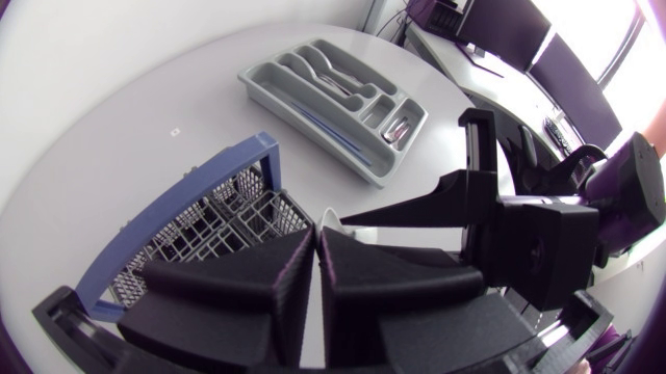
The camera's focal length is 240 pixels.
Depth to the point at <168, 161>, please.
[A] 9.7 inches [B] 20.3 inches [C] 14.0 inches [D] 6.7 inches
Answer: [C]
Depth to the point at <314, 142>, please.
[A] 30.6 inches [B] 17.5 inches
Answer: [B]
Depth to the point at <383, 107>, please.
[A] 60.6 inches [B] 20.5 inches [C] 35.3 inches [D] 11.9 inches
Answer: [B]
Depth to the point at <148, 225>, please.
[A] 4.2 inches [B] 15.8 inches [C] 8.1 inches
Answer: [A]
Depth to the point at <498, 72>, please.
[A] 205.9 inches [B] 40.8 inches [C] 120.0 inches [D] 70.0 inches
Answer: [B]
